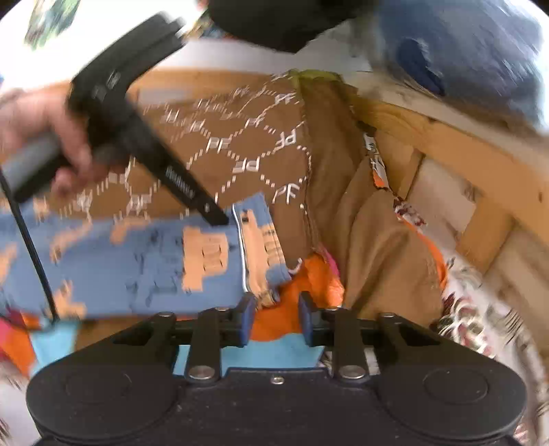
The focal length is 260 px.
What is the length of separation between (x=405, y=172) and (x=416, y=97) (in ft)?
0.470

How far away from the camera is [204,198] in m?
0.183

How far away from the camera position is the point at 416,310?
12.6cm

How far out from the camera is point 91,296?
0.529ft

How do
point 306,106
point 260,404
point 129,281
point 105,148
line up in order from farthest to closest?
point 306,106 → point 129,281 → point 105,148 → point 260,404

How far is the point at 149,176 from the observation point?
1.044ft

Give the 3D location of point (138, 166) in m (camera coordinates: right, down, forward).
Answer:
(-0.205, -0.102, 0.329)

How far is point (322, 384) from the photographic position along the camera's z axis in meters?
0.053

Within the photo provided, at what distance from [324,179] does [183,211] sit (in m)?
0.172

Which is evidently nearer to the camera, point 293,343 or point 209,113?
point 293,343

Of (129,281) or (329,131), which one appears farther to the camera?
(329,131)

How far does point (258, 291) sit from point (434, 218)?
28.4 cm

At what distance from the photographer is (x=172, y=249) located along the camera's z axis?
216 mm

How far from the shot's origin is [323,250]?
0.589ft

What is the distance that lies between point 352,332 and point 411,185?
36.3 cm

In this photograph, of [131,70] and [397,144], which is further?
[397,144]

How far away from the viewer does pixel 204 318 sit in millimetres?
83

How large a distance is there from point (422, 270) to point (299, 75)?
1.432 feet

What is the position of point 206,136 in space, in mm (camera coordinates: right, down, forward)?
(-107, -151, 357)

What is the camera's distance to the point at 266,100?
0.393 metres

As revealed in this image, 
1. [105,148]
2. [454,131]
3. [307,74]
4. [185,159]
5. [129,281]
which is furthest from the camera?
[307,74]

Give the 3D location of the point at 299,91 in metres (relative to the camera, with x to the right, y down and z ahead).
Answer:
(0.038, -0.249, 0.392)

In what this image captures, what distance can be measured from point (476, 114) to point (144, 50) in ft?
1.145
